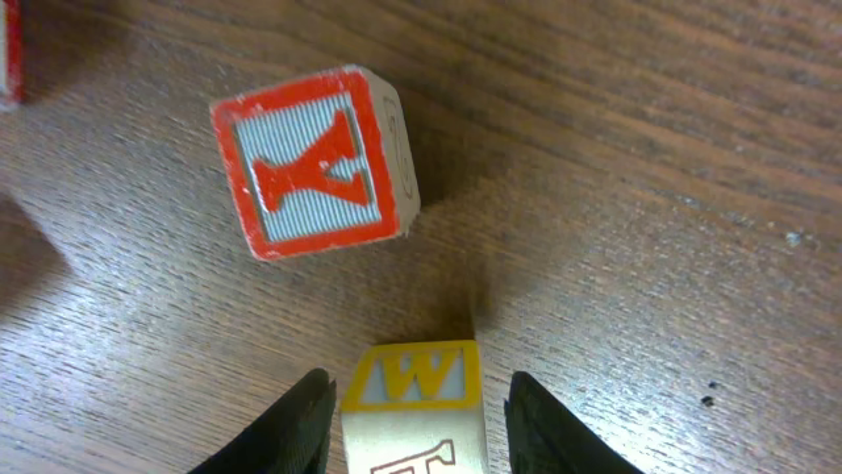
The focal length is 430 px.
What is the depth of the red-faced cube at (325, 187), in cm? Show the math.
Physical span: about 3.0 cm
Edges: (298, 79), (340, 247)
Apparent span = sqrt((340 - 298)^2 + (247 - 79)^2) = 173 px
Distance = focal length * physical span / apparent span = 430 * 3.0 / 173 = 7.5 cm
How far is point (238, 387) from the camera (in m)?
0.125
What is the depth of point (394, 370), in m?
0.099
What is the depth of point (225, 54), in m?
0.104
